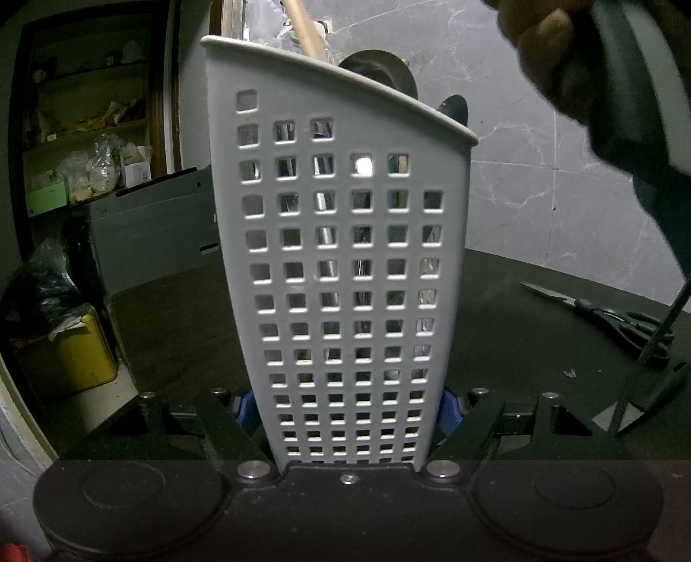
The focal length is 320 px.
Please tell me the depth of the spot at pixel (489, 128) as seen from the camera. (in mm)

Depth: 389 mm.

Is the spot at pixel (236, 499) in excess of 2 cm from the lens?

yes

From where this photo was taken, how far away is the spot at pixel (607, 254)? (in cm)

32.3 cm, roughly.

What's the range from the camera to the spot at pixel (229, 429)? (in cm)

Close to 7.2 cm.

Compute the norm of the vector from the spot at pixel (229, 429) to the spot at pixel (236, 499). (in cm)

2.6 cm

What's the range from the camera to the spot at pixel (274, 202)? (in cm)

Around 6.7 cm.

